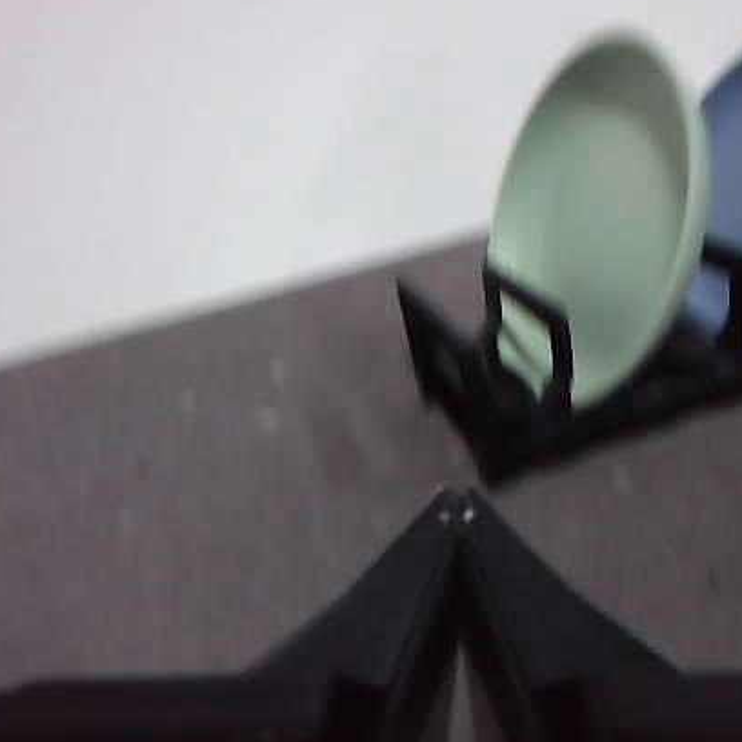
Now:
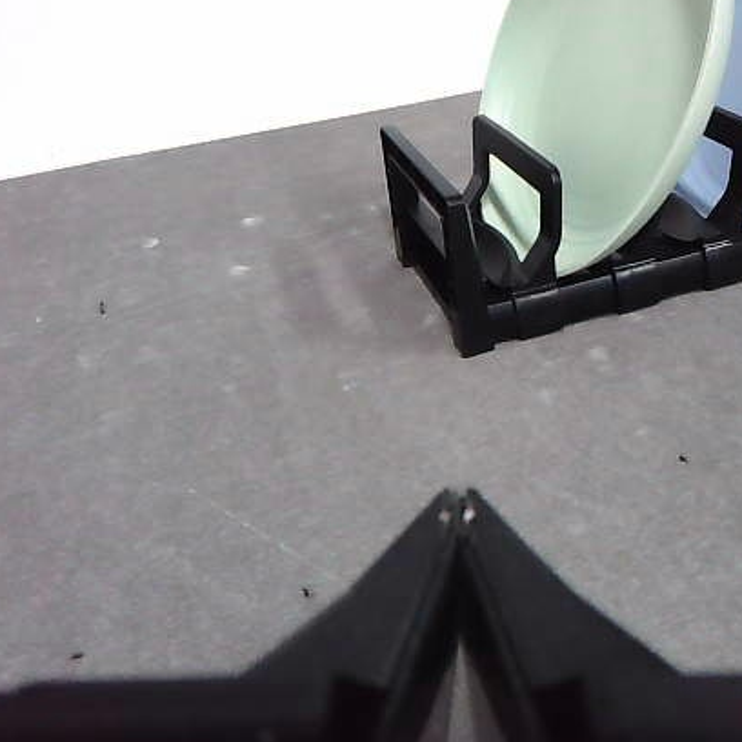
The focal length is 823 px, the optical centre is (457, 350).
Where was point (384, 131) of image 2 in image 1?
[400, 281]
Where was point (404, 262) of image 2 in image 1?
[427, 401]
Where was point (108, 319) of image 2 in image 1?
[146, 476]
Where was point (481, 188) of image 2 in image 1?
[493, 329]
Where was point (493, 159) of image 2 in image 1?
[505, 300]
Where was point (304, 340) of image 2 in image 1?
[334, 484]
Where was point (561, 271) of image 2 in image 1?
[576, 401]
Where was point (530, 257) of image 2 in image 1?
[545, 389]
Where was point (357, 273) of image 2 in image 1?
[382, 415]
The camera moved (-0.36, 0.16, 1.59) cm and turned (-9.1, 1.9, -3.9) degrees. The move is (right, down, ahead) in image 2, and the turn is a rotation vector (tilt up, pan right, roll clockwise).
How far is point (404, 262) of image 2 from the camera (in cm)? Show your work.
Same point in image 1: (427, 401)
Lens distortion: small
With the camera's turn undone = (427, 401) rotated by (9.1, -1.9, 3.9) degrees = (401, 267)
Parallax in y = 267 - 262 = 5 px, too small to triangulate
Depth ≈ 46.8 cm
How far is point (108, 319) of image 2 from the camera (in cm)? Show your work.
Same point in image 1: (146, 476)
Lens distortion: small
With the camera's turn undone = (146, 476) rotated by (9.1, -1.9, 3.9) degrees = (114, 323)
Parallax in x = 114 - 108 = 6 px, too small to triangulate
Depth ≈ 44.7 cm
